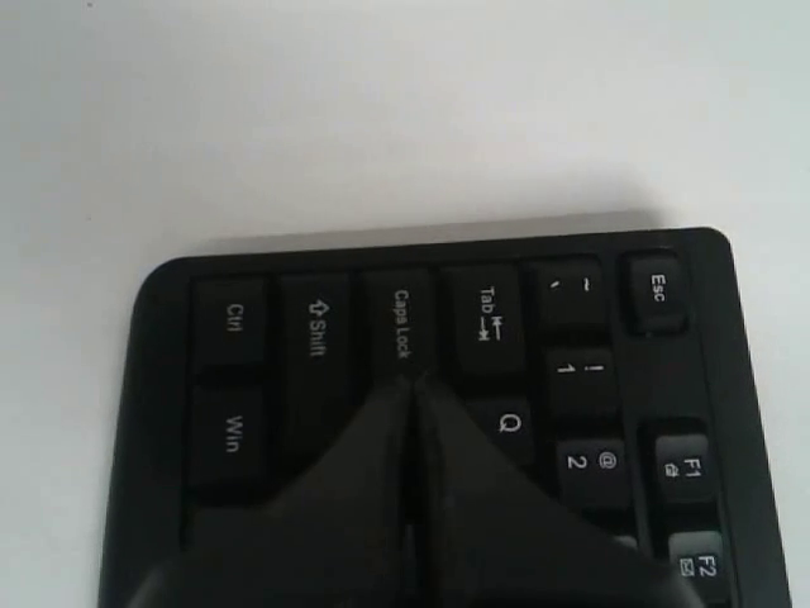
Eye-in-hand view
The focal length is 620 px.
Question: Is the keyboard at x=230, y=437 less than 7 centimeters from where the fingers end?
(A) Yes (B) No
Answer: A

